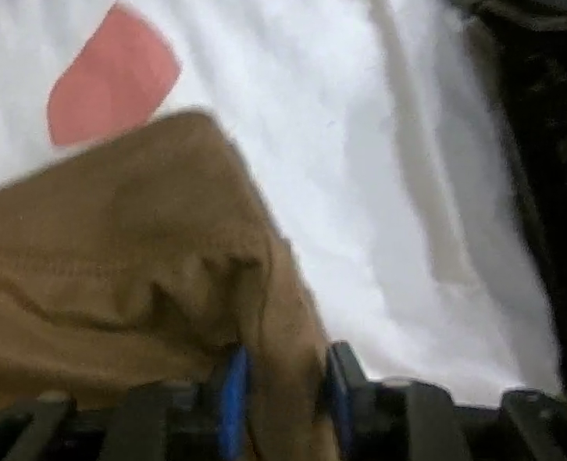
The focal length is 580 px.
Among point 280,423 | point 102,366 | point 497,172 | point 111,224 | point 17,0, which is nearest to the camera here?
point 280,423

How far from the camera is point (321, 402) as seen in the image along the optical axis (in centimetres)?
13.8

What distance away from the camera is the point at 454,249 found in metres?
0.25

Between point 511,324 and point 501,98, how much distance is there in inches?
5.00

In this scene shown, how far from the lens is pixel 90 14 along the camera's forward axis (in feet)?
0.81

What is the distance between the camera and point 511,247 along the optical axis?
260mm

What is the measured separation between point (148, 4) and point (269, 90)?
2.93 inches

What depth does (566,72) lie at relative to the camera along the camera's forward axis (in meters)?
0.23

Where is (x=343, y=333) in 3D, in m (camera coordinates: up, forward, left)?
(-0.041, 0.225, -0.024)

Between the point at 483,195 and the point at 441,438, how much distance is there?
20.5cm

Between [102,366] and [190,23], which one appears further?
[190,23]

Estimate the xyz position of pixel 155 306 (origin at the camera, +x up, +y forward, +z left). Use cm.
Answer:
(-2.3, 17.0, 3.8)

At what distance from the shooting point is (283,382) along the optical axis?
139 mm

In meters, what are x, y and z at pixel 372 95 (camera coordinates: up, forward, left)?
(0.065, 0.271, -0.043)

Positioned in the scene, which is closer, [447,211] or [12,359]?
[12,359]

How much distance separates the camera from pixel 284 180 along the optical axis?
244 mm

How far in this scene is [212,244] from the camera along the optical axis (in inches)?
6.33

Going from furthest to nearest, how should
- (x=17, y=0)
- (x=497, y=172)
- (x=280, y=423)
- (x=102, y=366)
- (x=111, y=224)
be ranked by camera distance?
(x=497, y=172), (x=17, y=0), (x=111, y=224), (x=102, y=366), (x=280, y=423)

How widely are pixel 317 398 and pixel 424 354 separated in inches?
4.03

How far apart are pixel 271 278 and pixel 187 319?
35mm

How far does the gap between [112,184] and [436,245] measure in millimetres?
142

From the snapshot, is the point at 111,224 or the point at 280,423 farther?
the point at 111,224

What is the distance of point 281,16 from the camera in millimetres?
275
